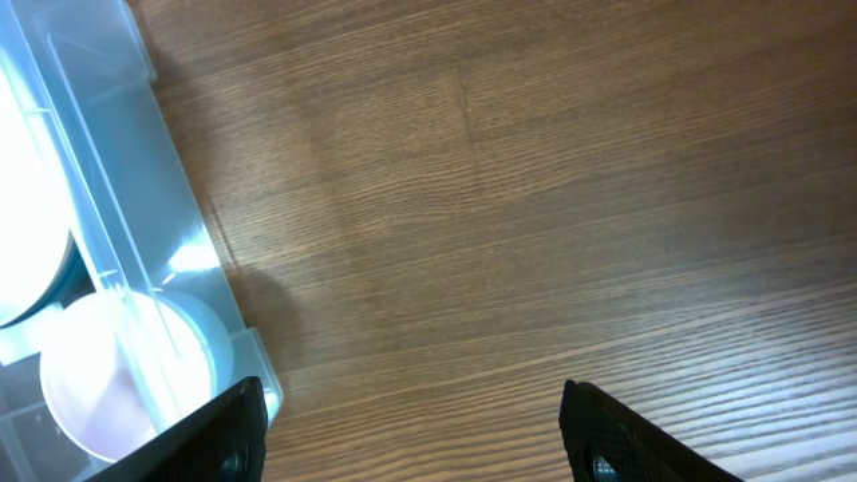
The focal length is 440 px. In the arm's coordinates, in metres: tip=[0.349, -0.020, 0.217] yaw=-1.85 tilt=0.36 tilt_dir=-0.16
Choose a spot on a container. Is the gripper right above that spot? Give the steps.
Container: at (75, 66)
Going straight down, the gripper lands at: (439, 264)
Offset right in the picture ≈ -0.202 m
Offset up in the picture ≈ 0.120 m
Picture right, in the arm's axes = (cos(yaw), sin(yaw)) = (cos(-1.85), sin(-1.85)) = (-0.276, -0.961)
Picture up, in the arm's axes = (-sin(yaw), cos(yaw)) = (0.961, -0.276)
Move = offset right × picture right + offset up × picture up = -0.202 × (-0.276, -0.961) + 0.120 × (0.961, -0.276) = (0.171, 0.161) m
New position = tip + move = (0.349, -0.020) + (0.171, 0.161) = (0.520, 0.141) m
Distance to move = √(0.171² + 0.161²) = 0.235 m
Lined up (within 0.02 m)? 0.235 ≥ 0.02, so no
